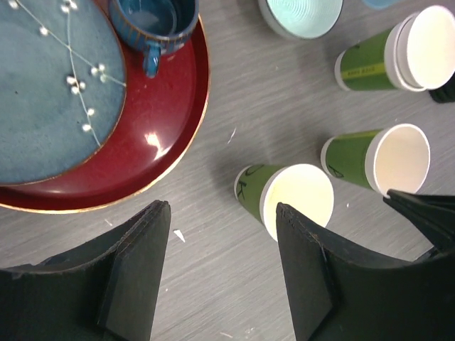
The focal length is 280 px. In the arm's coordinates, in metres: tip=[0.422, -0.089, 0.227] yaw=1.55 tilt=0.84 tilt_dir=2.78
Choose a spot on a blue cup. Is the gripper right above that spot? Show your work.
Blue cup: pixel (155, 28)
Going straight down, the gripper lands at: (166, 172)
Error right in the picture ≈ -0.007 m
Error up in the picture ≈ 0.165 m
Picture right, in the arm's axes = (cos(yaw), sin(yaw)) = (cos(1.55), sin(1.55)) = (0.021, 1.000)
Picture up, in the arm's axes = (-sin(yaw), cos(yaw)) = (-1.000, 0.021)
Move = error right × picture right + error up × picture up = -0.007 × (0.021, 1.000) + 0.165 × (-1.000, 0.021) = (-0.165, -0.004) m
Target = tip + move = (0.422, -0.089) + (-0.165, -0.004) = (0.257, -0.093) m
Length of the move = √((-0.165)² + (-0.004)²) = 0.165 m
Lined up (within 0.02 m)? 0.165 ≥ 0.02, so no
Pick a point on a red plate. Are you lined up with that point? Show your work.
Red plate: pixel (155, 131)
Going straight down, the gripper lands at: (166, 172)
Error right in the picture ≈ -0.009 m
Error up in the picture ≈ 0.047 m
Picture right, in the arm's axes = (cos(yaw), sin(yaw)) = (cos(1.55), sin(1.55)) = (0.021, 1.000)
Picture up, in the arm's axes = (-sin(yaw), cos(yaw)) = (-1.000, 0.021)
Move = error right × picture right + error up × picture up = -0.009 × (0.021, 1.000) + 0.047 × (-1.000, 0.021) = (-0.047, -0.008) m
Target = tip + move = (0.422, -0.089) + (-0.047, -0.008) = (0.375, -0.097) m
Length of the move = √((-0.047)² + (-0.008)²) = 0.048 m
Lined up (within 0.02 m)? 0.048 ≥ 0.02, so no
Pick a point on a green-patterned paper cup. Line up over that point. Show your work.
Green-patterned paper cup: pixel (367, 67)
Going straight down, the gripper lands at: (166, 172)
Error right in the picture ≈ 0.249 m
Error up in the picture ≈ 0.132 m
Picture right, in the arm's axes = (cos(yaw), sin(yaw)) = (cos(1.55), sin(1.55)) = (0.021, 1.000)
Picture up, in the arm's axes = (-sin(yaw), cos(yaw)) = (-1.000, 0.021)
Move = error right × picture right + error up × picture up = 0.249 × (0.021, 1.000) + 0.132 × (-1.000, 0.021) = (-0.127, 0.252) m
Target = tip + move = (0.422, -0.089) + (-0.127, 0.252) = (0.295, 0.163) m
Length of the move = √((-0.127)² + 0.252²) = 0.282 m
Already lined up (within 0.02 m)? 0.282 ≥ 0.02, so no
